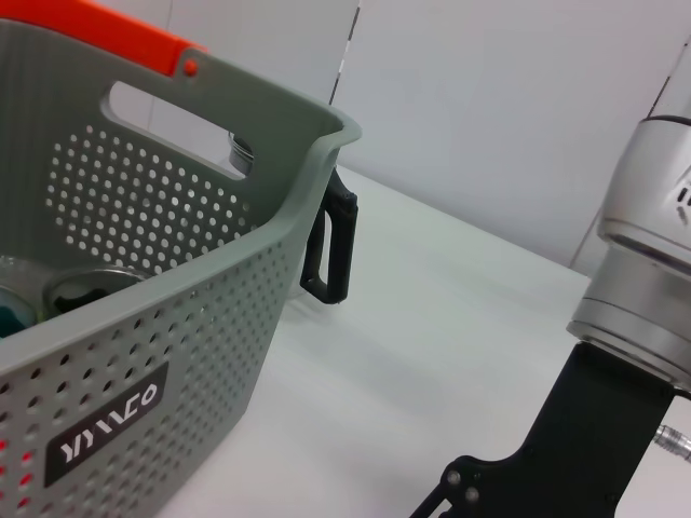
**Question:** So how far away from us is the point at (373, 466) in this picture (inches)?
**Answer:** 16.0 inches

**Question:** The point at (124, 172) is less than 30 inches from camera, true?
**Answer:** yes

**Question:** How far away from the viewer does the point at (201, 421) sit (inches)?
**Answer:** 12.5 inches

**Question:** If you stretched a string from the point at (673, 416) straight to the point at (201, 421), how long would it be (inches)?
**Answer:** 17.9 inches

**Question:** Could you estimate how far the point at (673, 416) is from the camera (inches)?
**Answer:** 23.1 inches

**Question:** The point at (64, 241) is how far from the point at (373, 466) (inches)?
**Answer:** 10.2 inches

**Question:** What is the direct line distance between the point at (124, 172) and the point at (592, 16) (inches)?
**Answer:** 24.7 inches

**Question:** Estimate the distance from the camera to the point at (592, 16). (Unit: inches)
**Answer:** 31.6 inches

